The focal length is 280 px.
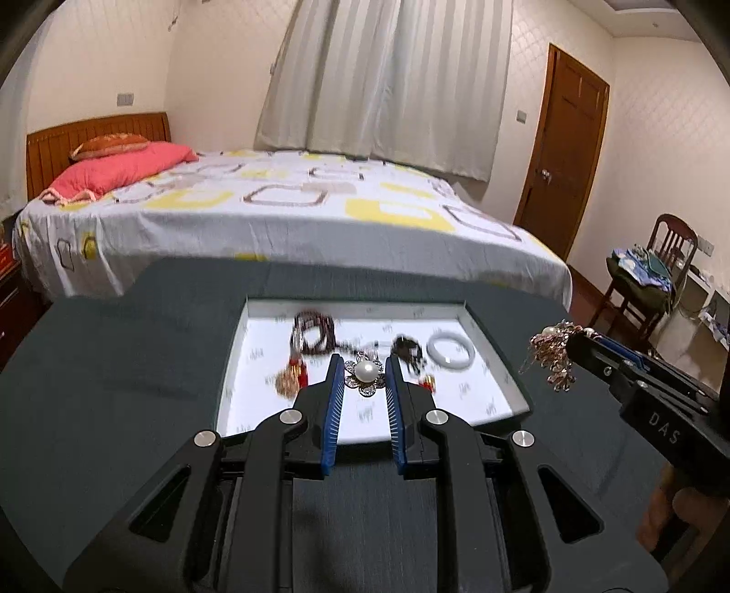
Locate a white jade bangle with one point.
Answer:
[451, 352]

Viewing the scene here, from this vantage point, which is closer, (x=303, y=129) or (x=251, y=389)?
(x=251, y=389)

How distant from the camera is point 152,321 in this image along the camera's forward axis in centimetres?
32.1

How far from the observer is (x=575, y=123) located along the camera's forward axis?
1.56m

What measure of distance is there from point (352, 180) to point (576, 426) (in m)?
1.01

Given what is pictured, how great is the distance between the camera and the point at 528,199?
1.94m

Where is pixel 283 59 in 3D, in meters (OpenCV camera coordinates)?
(-0.548, -1.564, 1.320)

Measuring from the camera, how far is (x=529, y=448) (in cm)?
5.7

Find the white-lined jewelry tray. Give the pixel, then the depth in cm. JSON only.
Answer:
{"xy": [497, 365], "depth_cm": 33.6}

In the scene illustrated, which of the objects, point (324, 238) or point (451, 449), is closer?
point (451, 449)

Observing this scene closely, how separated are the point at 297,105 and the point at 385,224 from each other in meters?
1.54

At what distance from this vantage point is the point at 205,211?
550mm

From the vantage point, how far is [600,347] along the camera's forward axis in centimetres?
12.1

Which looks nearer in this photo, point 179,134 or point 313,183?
point 313,183

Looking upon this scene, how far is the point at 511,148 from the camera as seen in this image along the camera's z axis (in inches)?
68.92

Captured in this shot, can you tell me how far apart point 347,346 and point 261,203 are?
0.47 meters

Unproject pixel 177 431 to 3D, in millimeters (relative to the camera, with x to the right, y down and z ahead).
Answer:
(-185, 134, 207)

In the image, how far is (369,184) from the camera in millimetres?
990

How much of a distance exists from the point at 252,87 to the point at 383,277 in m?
1.87

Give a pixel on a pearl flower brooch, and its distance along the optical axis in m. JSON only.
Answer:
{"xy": [363, 374], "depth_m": 0.122}
